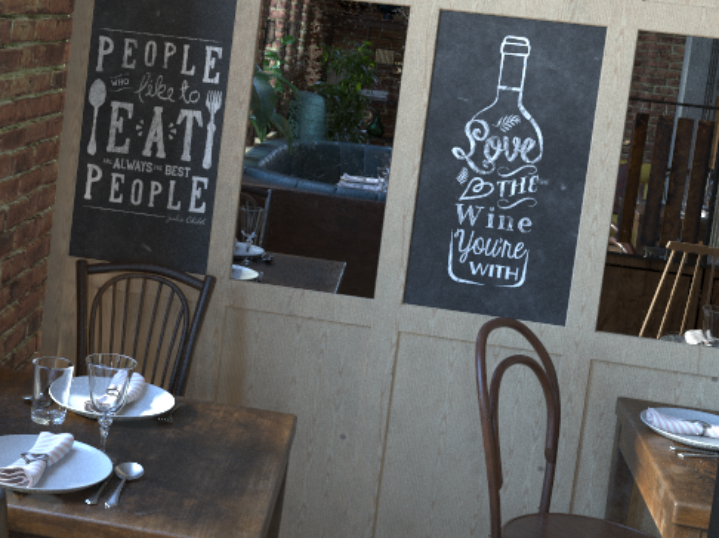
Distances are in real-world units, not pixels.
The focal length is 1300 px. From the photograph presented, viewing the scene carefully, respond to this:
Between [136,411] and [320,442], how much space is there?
2.87ft

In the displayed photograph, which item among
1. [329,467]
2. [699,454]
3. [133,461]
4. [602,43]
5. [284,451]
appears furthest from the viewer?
[329,467]

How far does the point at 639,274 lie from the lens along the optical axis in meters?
3.43

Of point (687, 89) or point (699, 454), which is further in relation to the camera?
point (687, 89)

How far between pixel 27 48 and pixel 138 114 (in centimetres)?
48

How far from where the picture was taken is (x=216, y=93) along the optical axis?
339 cm

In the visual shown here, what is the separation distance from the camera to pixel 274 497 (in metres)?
2.46

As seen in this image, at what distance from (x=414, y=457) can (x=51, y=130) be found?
128 centimetres

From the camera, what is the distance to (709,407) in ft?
11.4

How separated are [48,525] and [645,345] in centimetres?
177

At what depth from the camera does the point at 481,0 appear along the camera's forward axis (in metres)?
3.31

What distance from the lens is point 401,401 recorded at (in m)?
3.51

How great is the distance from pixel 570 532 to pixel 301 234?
3.19ft

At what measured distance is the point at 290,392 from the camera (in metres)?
3.53

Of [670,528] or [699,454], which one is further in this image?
[699,454]

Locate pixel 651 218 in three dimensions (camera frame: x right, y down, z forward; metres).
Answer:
(0.72, -0.13, 3.40)

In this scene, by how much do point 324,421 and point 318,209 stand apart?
1.86ft

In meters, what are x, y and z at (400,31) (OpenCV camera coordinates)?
(0.10, -0.61, 3.34)

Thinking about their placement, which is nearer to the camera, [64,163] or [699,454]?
[699,454]

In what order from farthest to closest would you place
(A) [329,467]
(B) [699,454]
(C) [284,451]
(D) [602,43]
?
1. (A) [329,467]
2. (D) [602,43]
3. (B) [699,454]
4. (C) [284,451]

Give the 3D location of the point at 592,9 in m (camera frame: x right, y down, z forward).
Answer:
(0.58, -0.65, 3.30)

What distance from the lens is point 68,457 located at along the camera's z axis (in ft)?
7.99

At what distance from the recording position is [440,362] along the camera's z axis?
137 inches
